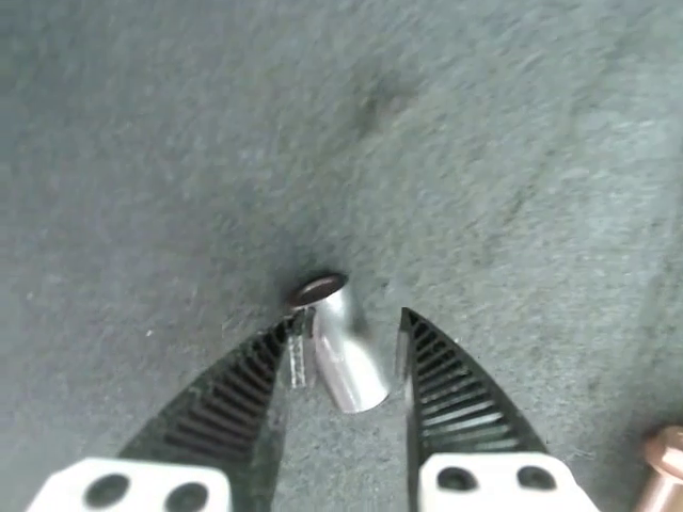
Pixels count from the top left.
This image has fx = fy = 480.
How far into the scene is point column 340, row 22, counting from the camera?
around 13.6 centimetres
Depth to point column 543, row 304, please.
around 16.7 centimetres
Point column 392, row 415 is how far from the camera?
around 17.9 centimetres
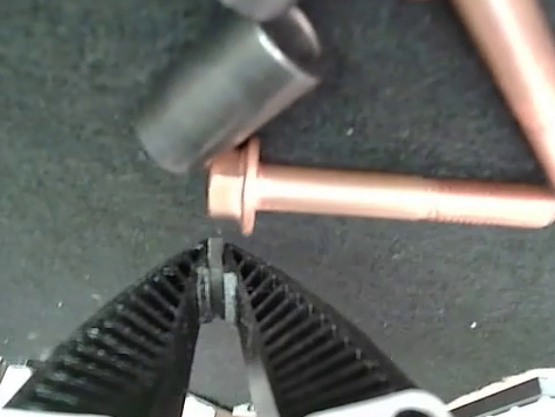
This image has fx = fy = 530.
How far into the scene is point column 223, row 31, counting from the camera?
around 9.7 centimetres
Depth to point column 459, row 197, please.
around 12.8 centimetres
Point column 128, row 416 is how far from the camera?
around 8.2 centimetres
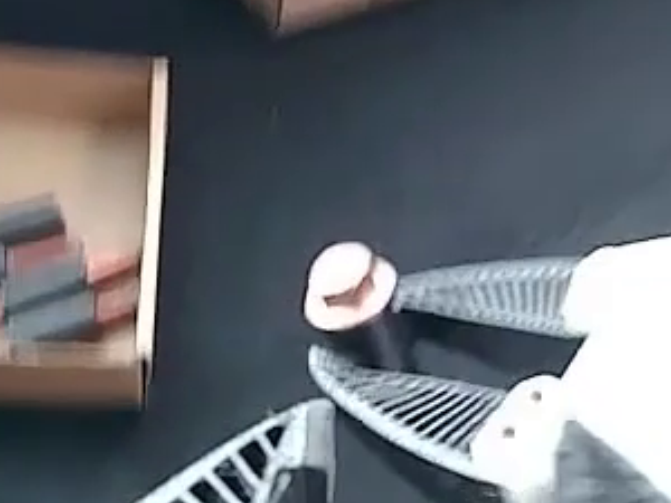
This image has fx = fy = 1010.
How far into the scene is point column 97, row 253, counting from the camera?
around 49.1 centimetres
Depth to point column 231, row 235, please.
around 51.9 centimetres
Point column 580, row 79 is how far from the camera?
around 66.1 centimetres
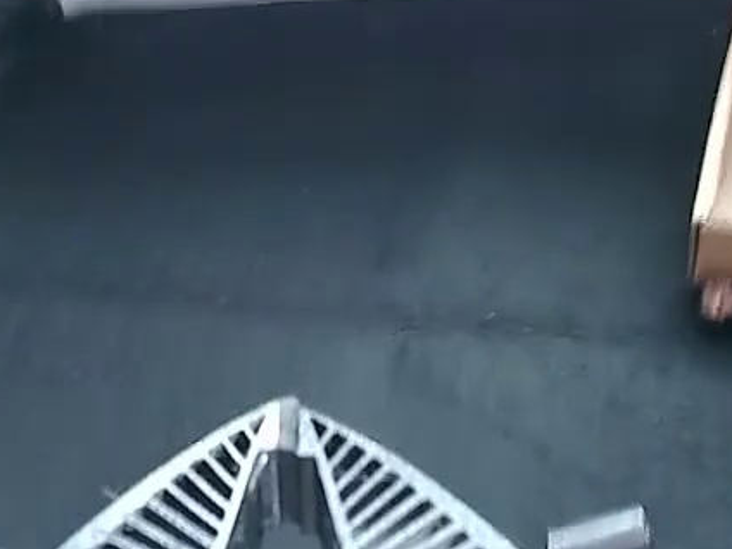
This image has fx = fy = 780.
How far into the scene is point column 553, row 206, counting from the camera?
around 41.3 centimetres
Depth to point column 232, row 277, please.
around 41.5 centimetres
Point column 537, row 294 is how far from the camera?
around 37.6 centimetres
